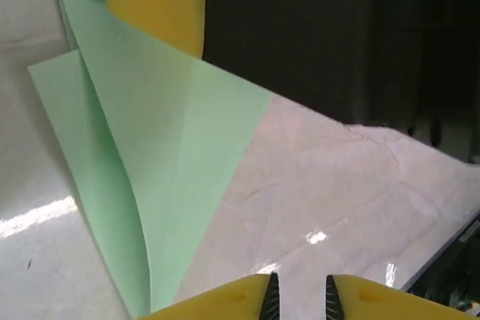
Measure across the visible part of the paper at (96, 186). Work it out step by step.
Physical size: about 1.4 cm
Opposite edges: (78, 194), (126, 176)
Apparent size = sqrt((126 - 78)^2 + (194 - 176)^2) = 51 px
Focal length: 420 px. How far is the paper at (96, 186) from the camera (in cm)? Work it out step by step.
Depth = focal length * physical size / apparent size = 420 * 1.4 / 51 = 11.5 cm
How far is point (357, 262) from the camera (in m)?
0.251
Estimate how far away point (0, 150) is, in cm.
10.1
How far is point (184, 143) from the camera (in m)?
0.140
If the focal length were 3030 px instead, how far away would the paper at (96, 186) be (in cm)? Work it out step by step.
Depth = focal length * physical size / apparent size = 3030 * 1.4 / 51 = 83.2 cm
